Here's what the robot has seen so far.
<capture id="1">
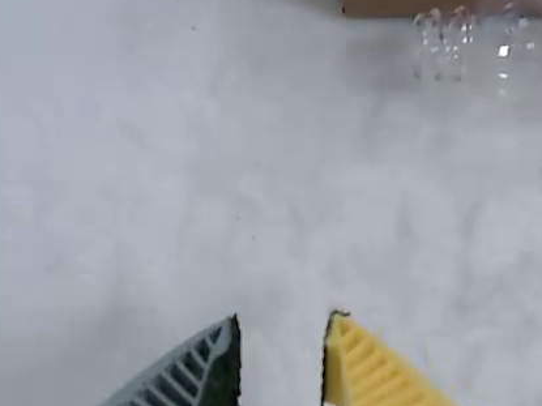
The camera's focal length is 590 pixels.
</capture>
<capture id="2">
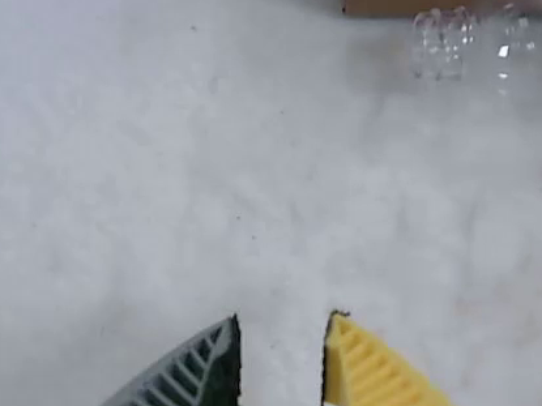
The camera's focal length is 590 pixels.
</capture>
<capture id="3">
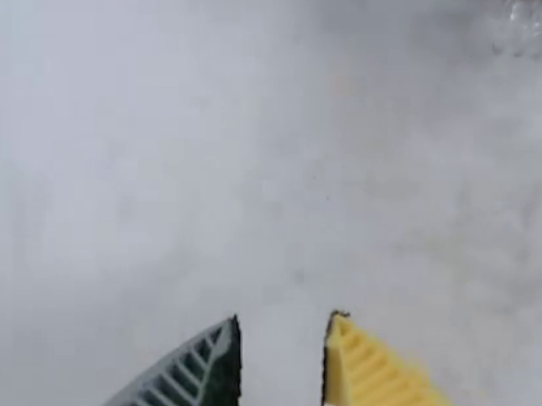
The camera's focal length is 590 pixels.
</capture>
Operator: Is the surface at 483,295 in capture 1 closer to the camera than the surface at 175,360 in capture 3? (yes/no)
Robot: No
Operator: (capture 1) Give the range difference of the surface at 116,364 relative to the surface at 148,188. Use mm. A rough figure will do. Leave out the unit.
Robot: -24
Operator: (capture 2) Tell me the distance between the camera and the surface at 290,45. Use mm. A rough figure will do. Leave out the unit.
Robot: 206
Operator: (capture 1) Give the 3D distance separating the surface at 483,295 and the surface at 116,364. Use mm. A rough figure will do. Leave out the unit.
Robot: 104
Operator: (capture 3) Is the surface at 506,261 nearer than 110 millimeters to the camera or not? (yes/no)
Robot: No
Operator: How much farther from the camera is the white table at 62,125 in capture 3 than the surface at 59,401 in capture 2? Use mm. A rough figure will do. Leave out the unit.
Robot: 35
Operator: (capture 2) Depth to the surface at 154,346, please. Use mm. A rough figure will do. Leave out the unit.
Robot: 160
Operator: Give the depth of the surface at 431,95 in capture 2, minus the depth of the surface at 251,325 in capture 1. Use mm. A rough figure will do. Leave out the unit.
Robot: 33
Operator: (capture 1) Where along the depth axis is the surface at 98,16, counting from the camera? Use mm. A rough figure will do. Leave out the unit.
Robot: 214
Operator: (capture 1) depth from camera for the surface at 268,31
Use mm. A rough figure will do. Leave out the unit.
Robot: 209
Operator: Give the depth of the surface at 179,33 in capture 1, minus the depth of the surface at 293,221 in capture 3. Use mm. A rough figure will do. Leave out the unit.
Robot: 34
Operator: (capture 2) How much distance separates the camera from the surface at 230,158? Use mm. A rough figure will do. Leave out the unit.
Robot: 186
